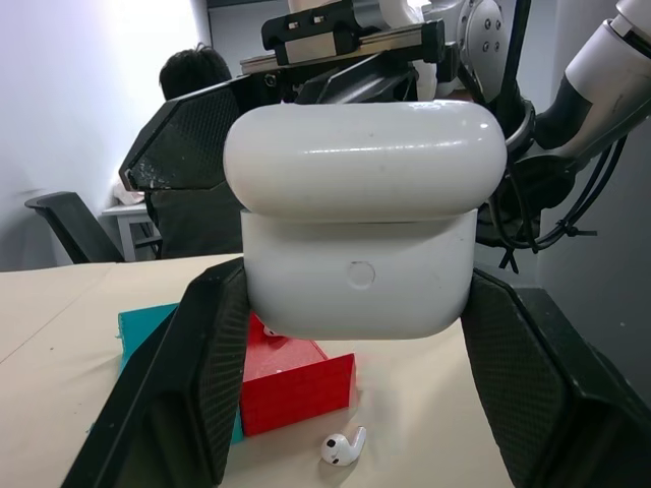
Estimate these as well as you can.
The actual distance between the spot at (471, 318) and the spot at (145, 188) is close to 8 cm.
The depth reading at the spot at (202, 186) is 12 cm.
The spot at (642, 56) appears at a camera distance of 25 cm.
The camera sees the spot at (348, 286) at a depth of 8 cm.
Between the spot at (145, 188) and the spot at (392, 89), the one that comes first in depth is the spot at (145, 188).
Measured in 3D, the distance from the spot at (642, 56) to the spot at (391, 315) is 29 cm.
